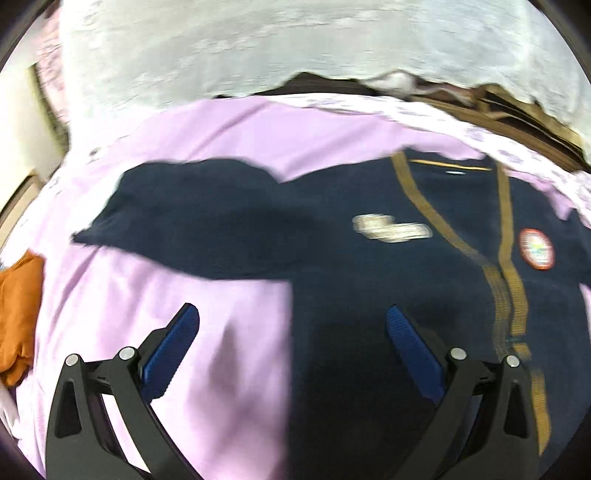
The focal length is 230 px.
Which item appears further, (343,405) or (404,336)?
(343,405)

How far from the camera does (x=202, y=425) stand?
0.352ft

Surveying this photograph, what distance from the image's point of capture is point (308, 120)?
31.9 cm

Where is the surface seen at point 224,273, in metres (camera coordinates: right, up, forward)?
(-0.054, -0.025, 0.175)

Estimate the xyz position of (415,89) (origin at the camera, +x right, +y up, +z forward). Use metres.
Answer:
(0.279, 0.345, 0.367)

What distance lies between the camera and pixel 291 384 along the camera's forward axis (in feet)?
0.403

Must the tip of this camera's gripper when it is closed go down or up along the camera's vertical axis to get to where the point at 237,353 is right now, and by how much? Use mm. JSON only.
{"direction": "down", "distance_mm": 42}

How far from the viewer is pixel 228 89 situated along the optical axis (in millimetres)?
485

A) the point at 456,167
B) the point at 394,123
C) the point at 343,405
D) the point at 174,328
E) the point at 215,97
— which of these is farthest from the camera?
the point at 215,97

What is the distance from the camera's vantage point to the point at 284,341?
142 millimetres

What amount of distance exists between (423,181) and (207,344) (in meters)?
0.257

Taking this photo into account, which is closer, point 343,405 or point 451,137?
point 343,405

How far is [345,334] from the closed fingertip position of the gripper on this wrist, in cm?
4.3

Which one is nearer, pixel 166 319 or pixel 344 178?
pixel 166 319

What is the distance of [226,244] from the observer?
0.584 ft

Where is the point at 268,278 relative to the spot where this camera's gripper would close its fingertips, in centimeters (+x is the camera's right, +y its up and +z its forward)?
(-1.8, 0.7, 4.0)

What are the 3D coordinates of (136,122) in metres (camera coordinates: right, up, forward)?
(-0.485, 0.373, 0.512)

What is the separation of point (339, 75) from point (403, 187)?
14.96 inches

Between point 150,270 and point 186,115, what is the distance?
38.4cm

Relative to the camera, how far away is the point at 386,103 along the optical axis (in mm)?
327

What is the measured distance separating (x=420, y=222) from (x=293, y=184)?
0.133 m

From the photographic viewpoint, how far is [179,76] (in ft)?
1.472

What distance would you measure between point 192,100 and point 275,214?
0.580 m

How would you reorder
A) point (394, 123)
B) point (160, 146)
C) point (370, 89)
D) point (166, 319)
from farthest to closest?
point (370, 89), point (160, 146), point (394, 123), point (166, 319)

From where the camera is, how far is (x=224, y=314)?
0.158 meters

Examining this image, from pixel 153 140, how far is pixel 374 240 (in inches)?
18.12

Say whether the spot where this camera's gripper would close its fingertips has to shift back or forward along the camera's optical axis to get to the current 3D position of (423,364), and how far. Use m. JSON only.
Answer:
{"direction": "back", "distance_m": 0.062}
